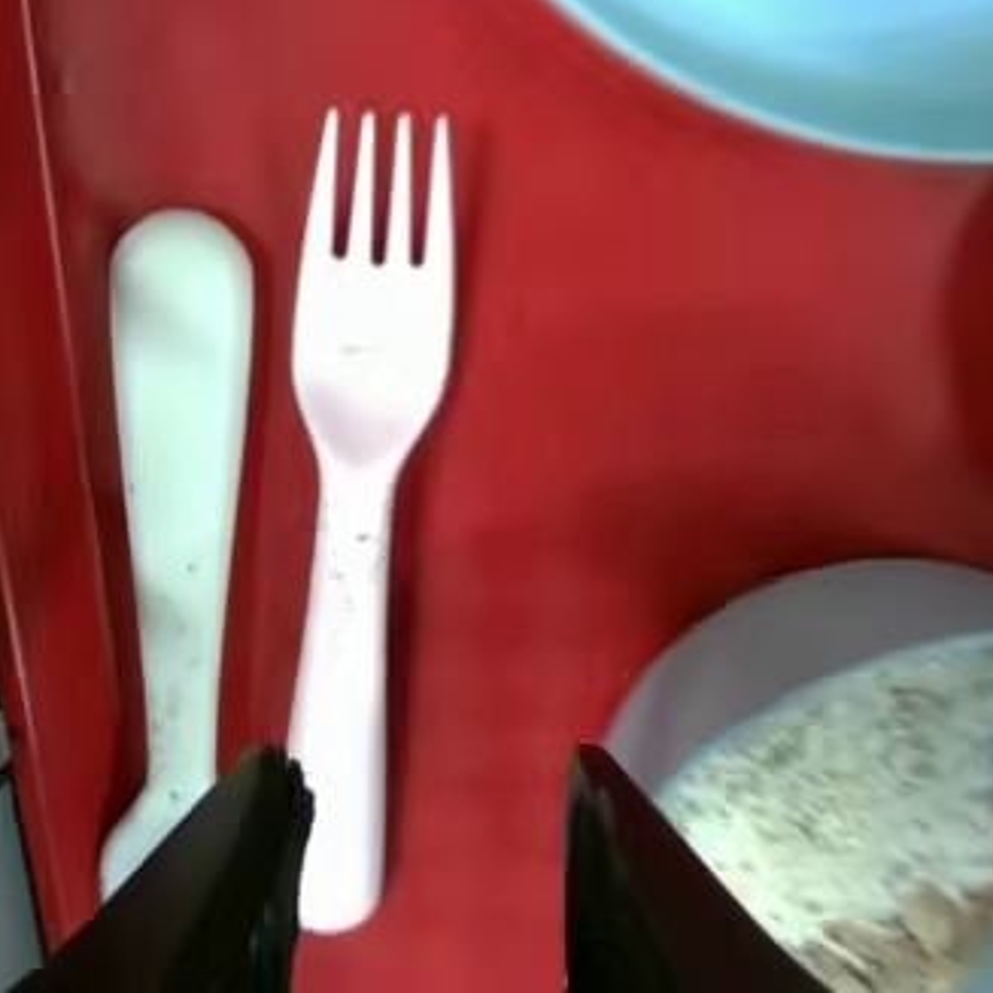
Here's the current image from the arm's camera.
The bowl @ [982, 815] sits 0.14 m from the gripper's fingertips.
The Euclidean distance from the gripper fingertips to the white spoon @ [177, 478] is 0.08 m.
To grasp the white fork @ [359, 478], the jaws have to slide left.
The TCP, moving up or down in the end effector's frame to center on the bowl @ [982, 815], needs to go 0.07 m down.
